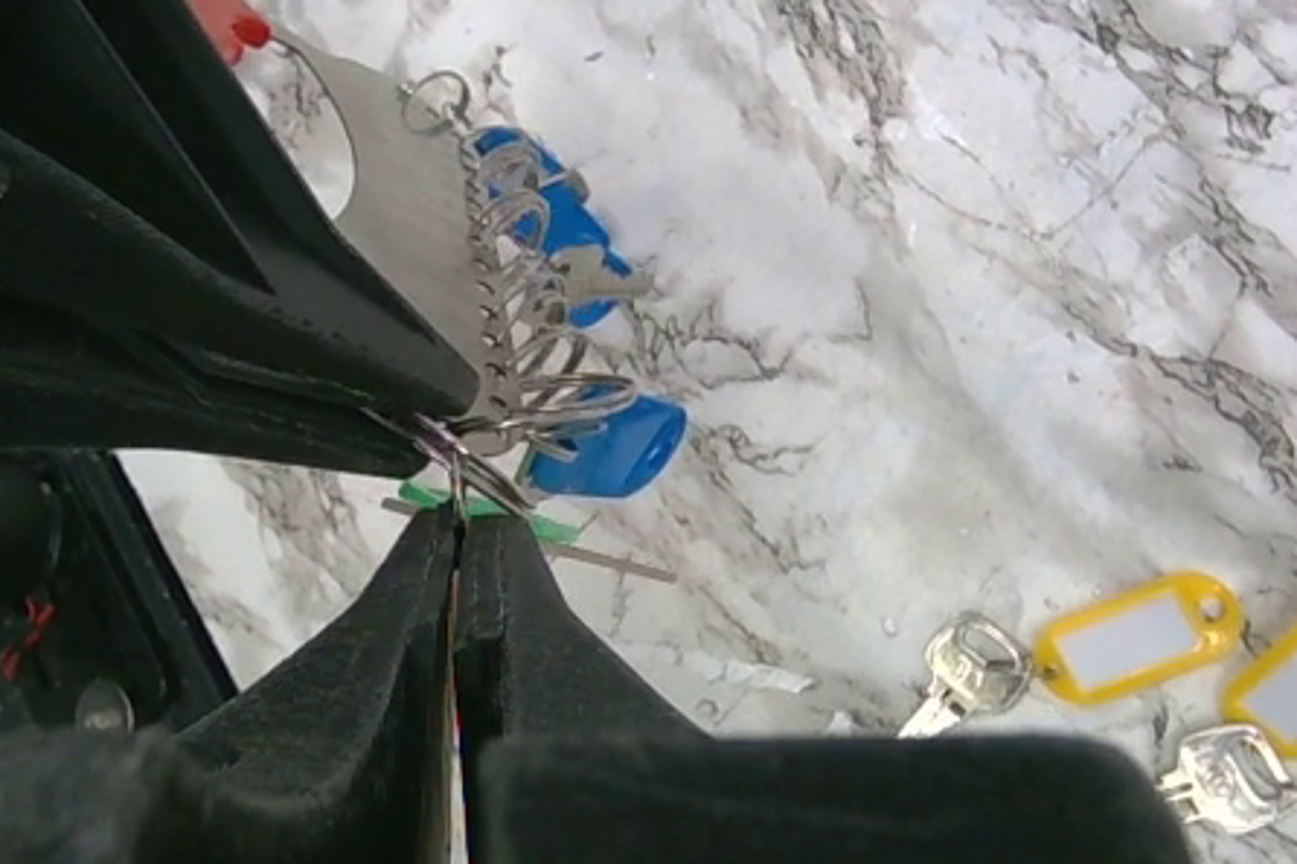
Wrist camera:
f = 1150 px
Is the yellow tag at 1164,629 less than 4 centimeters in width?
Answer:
Yes
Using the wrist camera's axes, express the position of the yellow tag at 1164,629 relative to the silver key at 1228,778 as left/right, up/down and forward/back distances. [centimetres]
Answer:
1.1 centimeters left / 3.4 centimeters up / 0.8 centimeters forward
